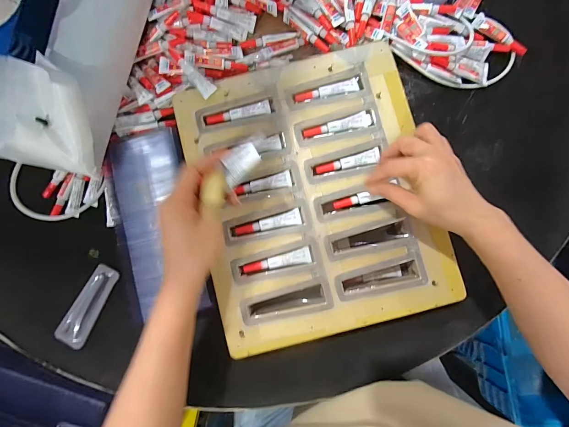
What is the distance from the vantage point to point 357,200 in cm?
38.2

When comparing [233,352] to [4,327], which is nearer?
[233,352]

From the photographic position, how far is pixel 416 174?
30.6cm

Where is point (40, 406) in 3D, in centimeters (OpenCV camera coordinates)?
(-39.9, 31.5, 49.9)

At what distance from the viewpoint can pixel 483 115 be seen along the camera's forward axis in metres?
0.43

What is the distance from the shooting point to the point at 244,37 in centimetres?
43.7

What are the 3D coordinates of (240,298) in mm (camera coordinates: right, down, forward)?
(-53, 104, 372)

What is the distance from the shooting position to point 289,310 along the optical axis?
371 millimetres

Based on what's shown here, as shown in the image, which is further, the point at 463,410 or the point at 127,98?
the point at 127,98

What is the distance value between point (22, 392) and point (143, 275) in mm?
332

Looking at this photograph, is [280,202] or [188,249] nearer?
[188,249]

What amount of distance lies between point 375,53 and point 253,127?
18.7cm

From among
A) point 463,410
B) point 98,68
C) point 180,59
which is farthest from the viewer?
point 180,59

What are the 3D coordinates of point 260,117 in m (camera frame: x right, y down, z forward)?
(-0.031, -0.125, 0.400)

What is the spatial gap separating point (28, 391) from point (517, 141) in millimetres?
839

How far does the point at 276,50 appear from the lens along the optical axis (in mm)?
428

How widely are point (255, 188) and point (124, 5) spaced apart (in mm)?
285

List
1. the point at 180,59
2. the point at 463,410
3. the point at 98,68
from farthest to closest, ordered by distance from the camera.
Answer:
the point at 180,59
the point at 98,68
the point at 463,410

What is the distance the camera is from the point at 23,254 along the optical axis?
1.492ft

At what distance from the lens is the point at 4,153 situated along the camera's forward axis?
1.191 feet

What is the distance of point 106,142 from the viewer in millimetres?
393

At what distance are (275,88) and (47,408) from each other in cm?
61.9
